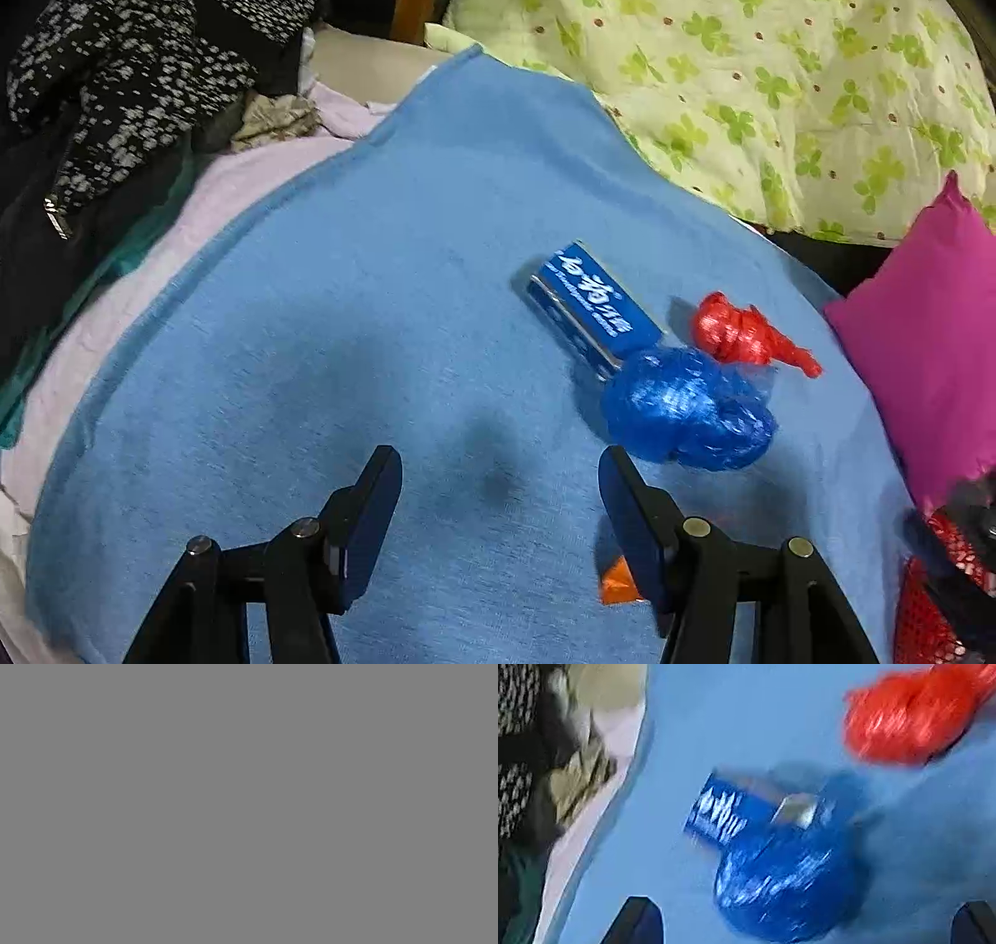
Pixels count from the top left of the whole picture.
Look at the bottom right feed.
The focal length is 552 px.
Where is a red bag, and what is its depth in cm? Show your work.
Position in the image: (919, 707)
Edge pixels: (926, 666), (952, 745)
Size in the image = sqrt((952 - 926)^2 + (745 - 666)^2) = 83 px
Physical size: about 4.5 cm
Depth = focal length * physical size / size in the image = 552 * 4.5 / 83 = 29.9 cm
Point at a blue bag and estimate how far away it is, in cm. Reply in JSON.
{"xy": [790, 881], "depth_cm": 24.5}
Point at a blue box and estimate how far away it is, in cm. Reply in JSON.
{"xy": [728, 814], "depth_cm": 36.2}
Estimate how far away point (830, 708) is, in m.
0.422
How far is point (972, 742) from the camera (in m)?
0.297
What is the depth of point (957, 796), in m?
0.281
